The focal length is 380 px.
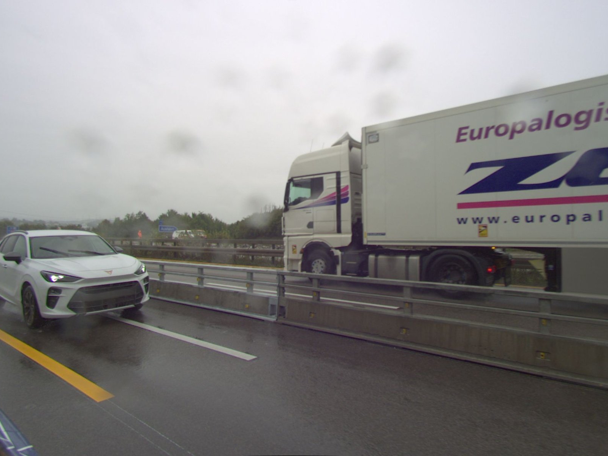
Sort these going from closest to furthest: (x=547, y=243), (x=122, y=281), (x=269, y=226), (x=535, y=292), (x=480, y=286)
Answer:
(x=535, y=292)
(x=480, y=286)
(x=547, y=243)
(x=122, y=281)
(x=269, y=226)

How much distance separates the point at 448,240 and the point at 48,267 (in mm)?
7729

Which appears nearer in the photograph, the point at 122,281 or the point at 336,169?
the point at 122,281

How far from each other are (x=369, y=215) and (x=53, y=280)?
6.75 m

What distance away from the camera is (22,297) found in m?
6.38

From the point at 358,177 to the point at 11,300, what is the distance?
25.3ft

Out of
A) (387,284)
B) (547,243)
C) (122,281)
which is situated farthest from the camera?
(387,284)

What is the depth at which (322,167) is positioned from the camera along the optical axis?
10.1 metres

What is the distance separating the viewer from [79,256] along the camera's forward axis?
7.44m

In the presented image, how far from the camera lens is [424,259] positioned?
8541 millimetres

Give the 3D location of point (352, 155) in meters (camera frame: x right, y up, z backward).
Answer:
(1.27, 1.83, -9.81)

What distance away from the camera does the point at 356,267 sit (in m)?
9.54

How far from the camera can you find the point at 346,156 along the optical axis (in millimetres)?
9930

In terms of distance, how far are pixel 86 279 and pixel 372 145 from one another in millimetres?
6894

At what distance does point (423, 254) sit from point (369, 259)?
1402 millimetres

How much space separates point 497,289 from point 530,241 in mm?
3656

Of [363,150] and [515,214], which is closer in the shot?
[515,214]

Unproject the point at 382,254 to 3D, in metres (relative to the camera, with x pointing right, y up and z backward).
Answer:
(1.87, -0.60, -9.10)

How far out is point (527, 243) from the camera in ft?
23.7

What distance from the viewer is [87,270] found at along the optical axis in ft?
22.5

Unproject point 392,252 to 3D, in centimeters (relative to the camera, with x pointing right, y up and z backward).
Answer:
(212, -56, -910)

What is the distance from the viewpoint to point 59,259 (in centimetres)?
698

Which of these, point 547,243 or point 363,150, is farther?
point 363,150
